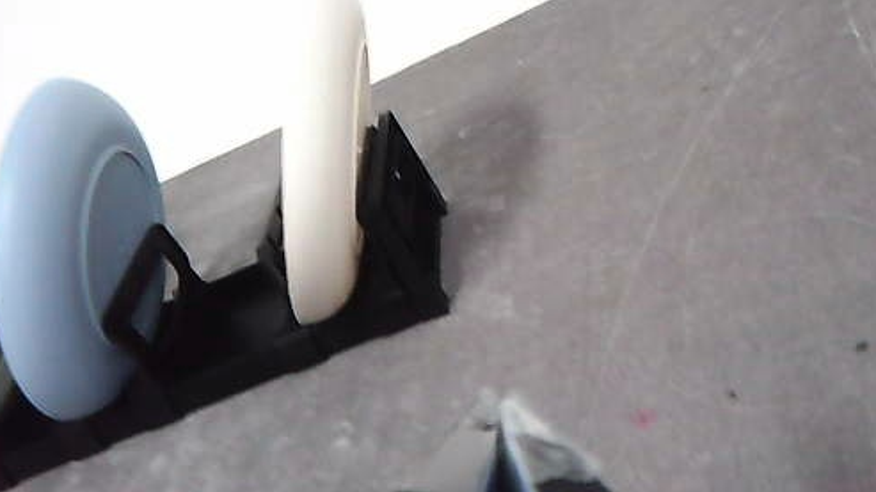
### Should the TCP slide left or right to align with the light blue plate located at (79, 199)?
left

### How far forward, along the gripper's axis, is the light blue plate located at (79, 199) from the tips of the jaws? Answer in centimetres.
about 28.7 cm

